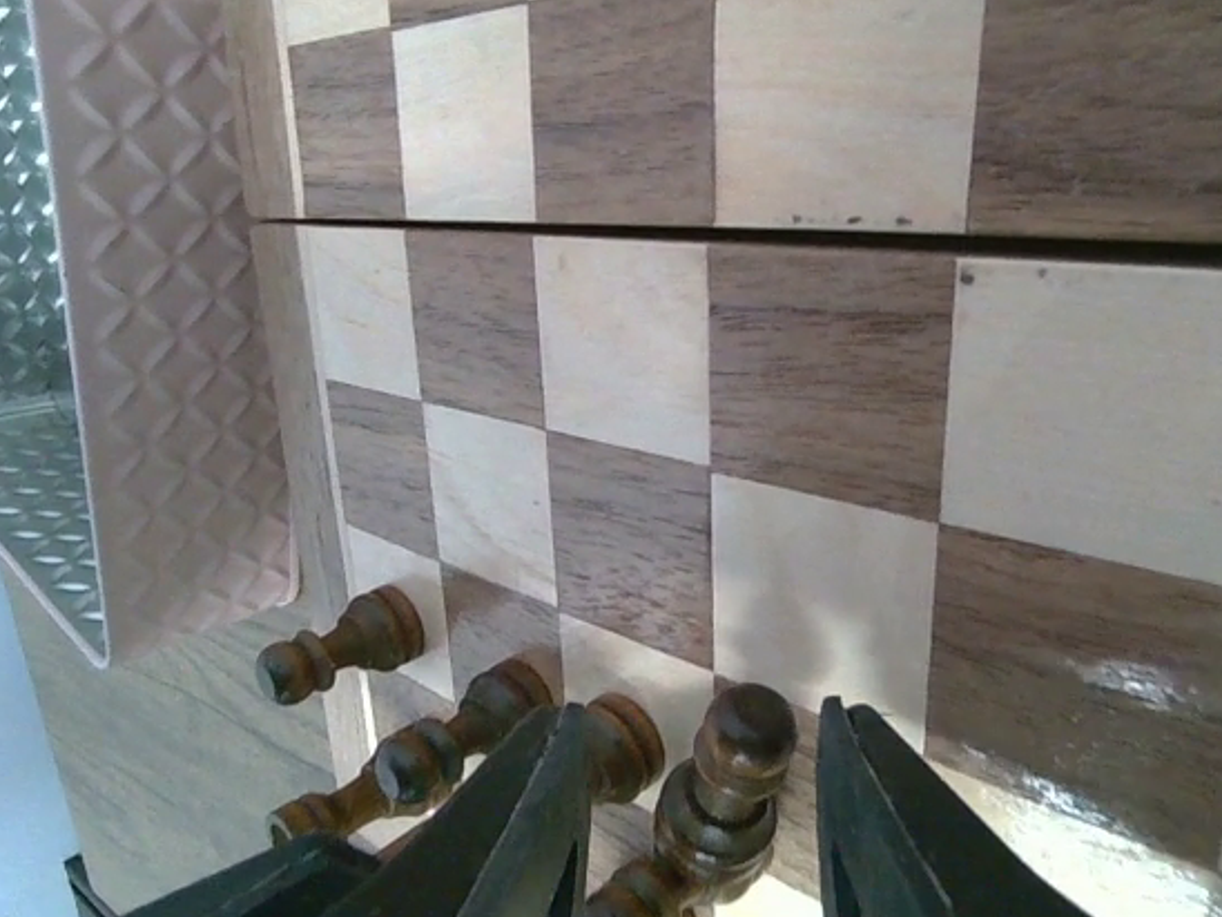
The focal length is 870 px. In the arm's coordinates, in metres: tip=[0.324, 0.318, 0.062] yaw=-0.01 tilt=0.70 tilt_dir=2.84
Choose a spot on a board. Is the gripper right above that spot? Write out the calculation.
Board: at (826, 375)
Where the gripper would land: (749, 720)
Offset right in the image: about 0.003 m
Offset up in the image: about 0.039 m
Image right, in the arm's axes = (cos(yaw), sin(yaw)) = (cos(-0.01), sin(-0.01)) = (1.000, -0.010)
Image up, in the arm's axes = (-sin(yaw), cos(yaw)) = (0.010, 1.000)
Move = offset right * image right + offset up * image up = 0.003 * (1.000, -0.010) + 0.039 * (0.010, 1.000) = (0.003, 0.039) m
Goal = tip + move = (0.324, 0.318) + (0.003, 0.039) = (0.327, 0.357) m
Distance to move = sqrt(0.003^2 + 0.039^2) = 0.039 m
Lined up (within 0.02 m)? 0.039 >= 0.02, so no
